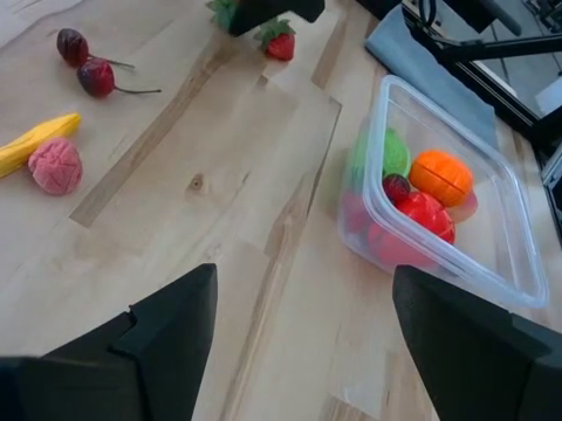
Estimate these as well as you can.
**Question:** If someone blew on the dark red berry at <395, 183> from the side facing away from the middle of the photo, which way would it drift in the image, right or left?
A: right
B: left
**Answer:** B

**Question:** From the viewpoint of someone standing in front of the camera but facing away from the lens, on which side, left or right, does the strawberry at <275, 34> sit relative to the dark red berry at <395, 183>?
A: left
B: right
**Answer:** A

